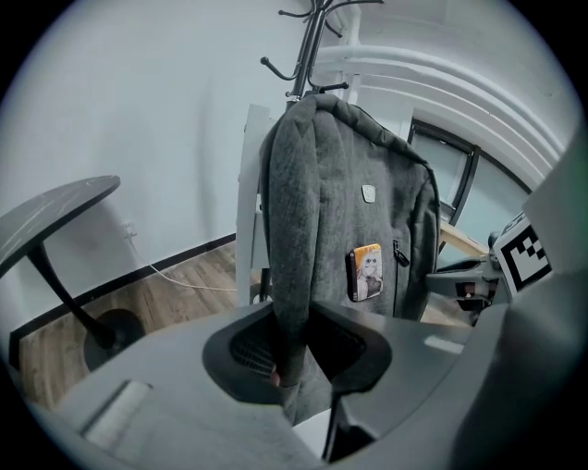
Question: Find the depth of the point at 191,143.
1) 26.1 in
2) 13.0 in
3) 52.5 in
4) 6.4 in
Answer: 1

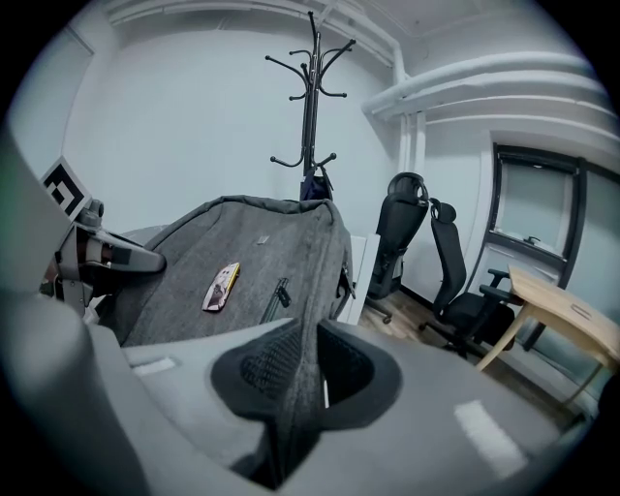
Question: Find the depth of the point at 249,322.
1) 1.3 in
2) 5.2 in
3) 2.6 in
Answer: 2

